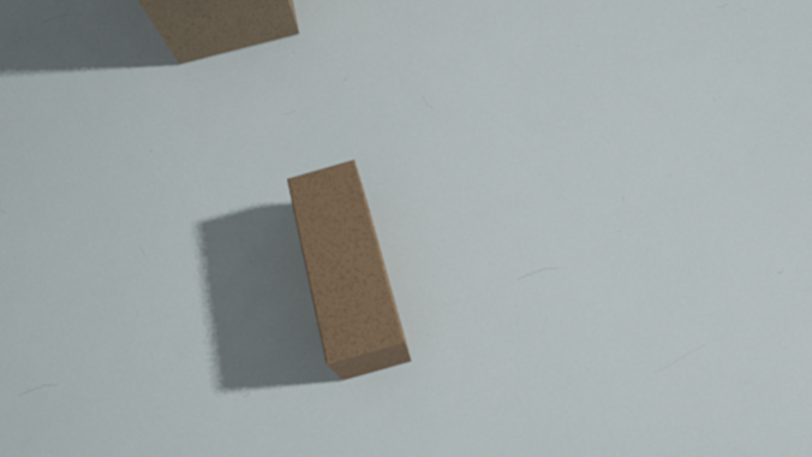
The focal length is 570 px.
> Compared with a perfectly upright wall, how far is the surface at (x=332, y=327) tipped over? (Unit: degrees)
90 deg.
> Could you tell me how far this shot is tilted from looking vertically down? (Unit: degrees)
25 deg.
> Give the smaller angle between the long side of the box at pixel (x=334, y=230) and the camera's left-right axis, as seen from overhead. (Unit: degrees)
75 deg.
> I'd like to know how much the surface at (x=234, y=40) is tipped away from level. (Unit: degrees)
90 deg.
